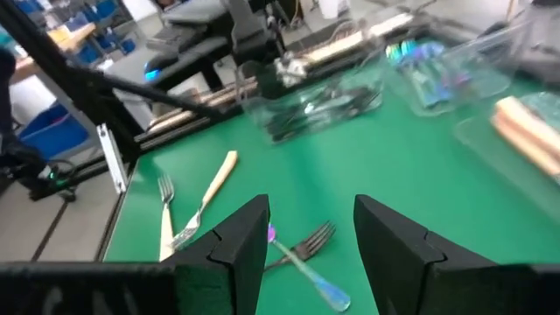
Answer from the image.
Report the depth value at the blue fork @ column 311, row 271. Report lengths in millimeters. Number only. 321
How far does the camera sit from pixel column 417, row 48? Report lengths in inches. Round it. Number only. 23
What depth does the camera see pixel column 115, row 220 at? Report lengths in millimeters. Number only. 524
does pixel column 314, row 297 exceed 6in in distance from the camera yes
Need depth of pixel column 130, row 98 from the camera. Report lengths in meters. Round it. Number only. 0.65
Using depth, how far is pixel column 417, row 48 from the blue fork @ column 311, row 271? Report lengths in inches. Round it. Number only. 20
